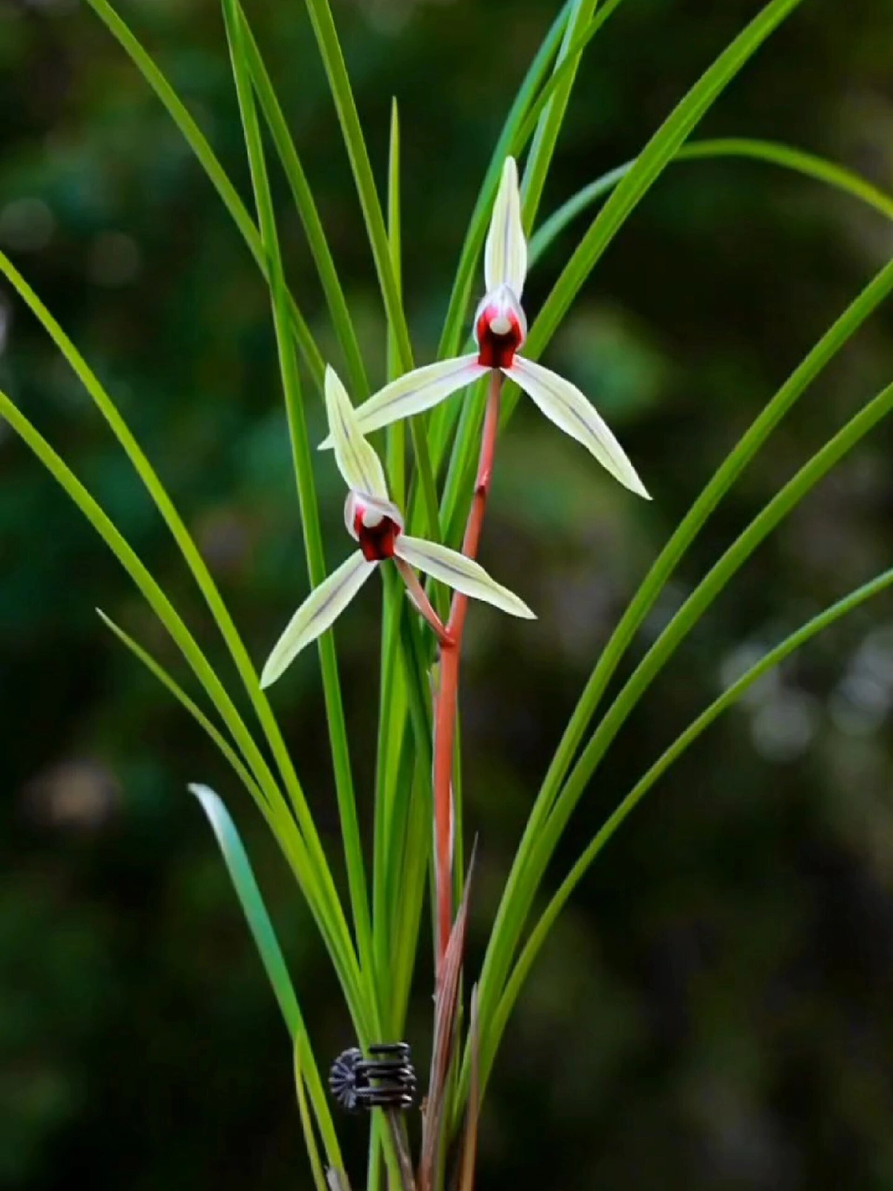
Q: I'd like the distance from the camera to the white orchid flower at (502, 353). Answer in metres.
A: 0.400 meters.
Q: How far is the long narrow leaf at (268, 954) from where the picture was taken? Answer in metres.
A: Around 0.463 meters.
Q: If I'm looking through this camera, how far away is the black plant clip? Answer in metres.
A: The camera is 0.427 meters from the black plant clip.
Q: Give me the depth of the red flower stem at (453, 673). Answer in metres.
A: Estimated at 0.411 meters.
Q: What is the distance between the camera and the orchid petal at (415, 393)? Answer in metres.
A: Approximately 0.400 meters.
